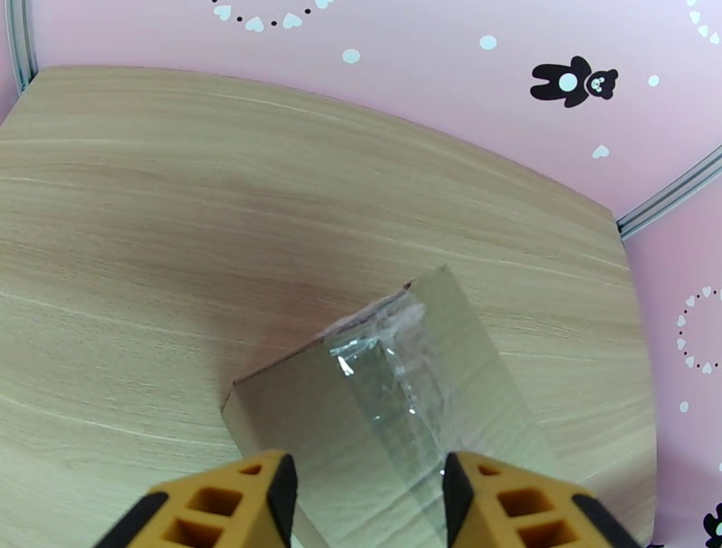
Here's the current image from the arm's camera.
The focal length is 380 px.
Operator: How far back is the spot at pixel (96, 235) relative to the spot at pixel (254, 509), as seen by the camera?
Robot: approximately 21.9 centimetres
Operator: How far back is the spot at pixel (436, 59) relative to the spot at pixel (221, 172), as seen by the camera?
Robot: approximately 6.0 centimetres
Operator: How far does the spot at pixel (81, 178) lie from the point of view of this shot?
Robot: approximately 29.0 centimetres
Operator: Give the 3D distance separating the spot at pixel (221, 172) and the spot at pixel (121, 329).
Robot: approximately 18.7 centimetres
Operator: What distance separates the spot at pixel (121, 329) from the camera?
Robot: approximately 26.4 centimetres
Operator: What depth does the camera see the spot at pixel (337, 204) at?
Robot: approximately 39.8 centimetres
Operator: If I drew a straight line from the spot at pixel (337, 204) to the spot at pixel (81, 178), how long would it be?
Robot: approximately 28.3 centimetres
